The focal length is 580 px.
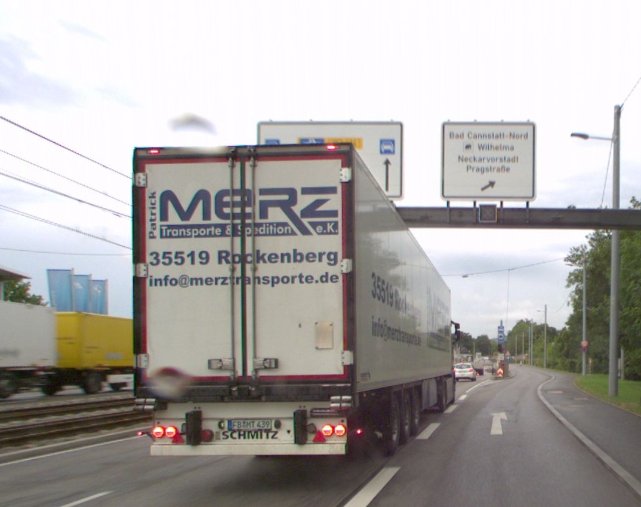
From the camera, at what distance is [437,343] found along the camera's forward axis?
15.1 meters

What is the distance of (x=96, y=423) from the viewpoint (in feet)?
48.7

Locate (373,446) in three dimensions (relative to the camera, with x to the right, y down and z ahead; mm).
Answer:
(798, 2809, 8437)

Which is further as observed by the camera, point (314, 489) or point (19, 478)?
point (19, 478)

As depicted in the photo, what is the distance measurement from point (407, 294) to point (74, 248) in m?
5.48

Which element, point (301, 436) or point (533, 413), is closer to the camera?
point (301, 436)

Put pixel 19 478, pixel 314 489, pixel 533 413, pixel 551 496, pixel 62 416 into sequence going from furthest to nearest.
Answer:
pixel 62 416 > pixel 533 413 > pixel 19 478 > pixel 314 489 > pixel 551 496

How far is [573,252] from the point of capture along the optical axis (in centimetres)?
6380

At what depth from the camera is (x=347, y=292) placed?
6.48 meters

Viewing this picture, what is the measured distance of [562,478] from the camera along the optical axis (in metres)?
6.51

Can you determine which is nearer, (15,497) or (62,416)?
(15,497)

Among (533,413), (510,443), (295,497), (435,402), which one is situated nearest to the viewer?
(295,497)

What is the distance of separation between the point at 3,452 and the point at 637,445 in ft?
34.8

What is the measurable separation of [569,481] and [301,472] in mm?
3735

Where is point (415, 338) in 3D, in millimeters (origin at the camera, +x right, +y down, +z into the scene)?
(1887, 1604, 11304)

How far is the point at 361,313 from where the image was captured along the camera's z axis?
710 cm

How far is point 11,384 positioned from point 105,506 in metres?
23.5

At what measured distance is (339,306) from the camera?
6267 mm

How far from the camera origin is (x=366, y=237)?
760cm

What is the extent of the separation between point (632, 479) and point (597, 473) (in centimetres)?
81

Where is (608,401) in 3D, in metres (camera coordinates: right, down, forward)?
(9.26, 4.55, 16.74)

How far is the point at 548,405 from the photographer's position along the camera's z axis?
54.6 feet

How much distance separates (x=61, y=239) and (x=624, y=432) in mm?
9218
